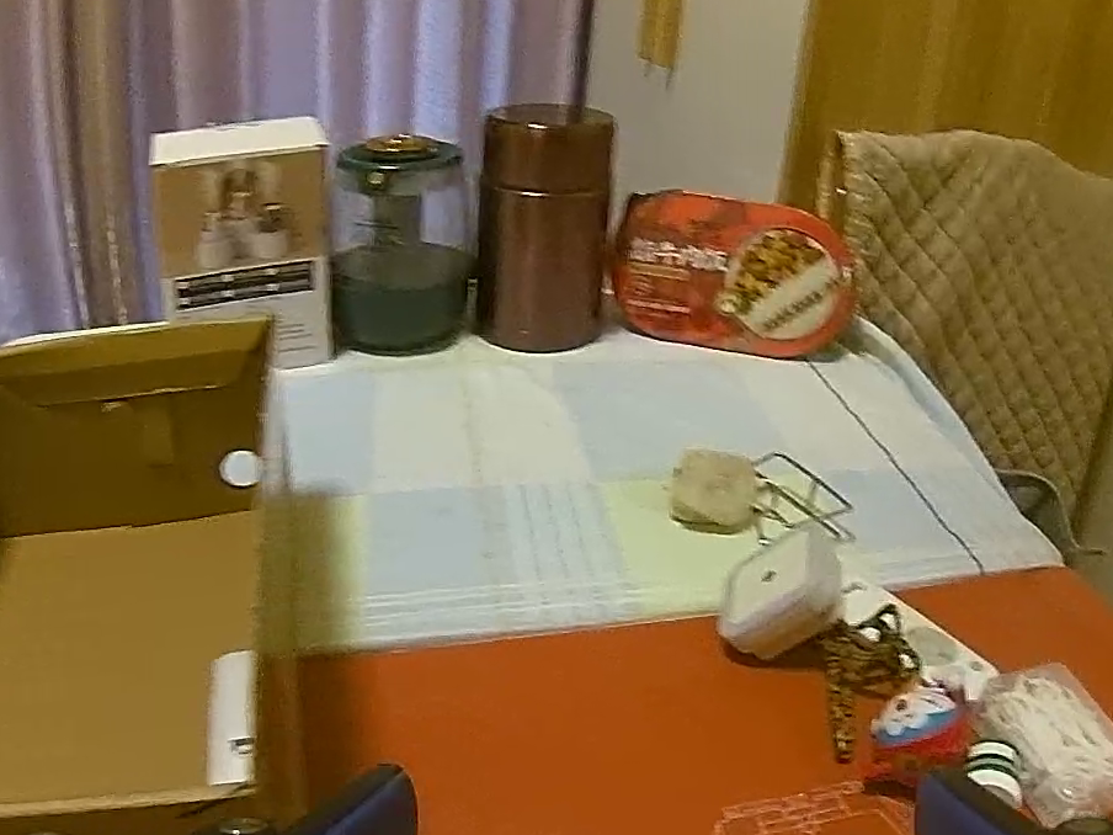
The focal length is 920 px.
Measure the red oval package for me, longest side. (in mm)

206mm

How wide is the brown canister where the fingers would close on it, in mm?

103mm

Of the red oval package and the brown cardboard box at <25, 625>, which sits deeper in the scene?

the red oval package

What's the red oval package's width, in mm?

127mm

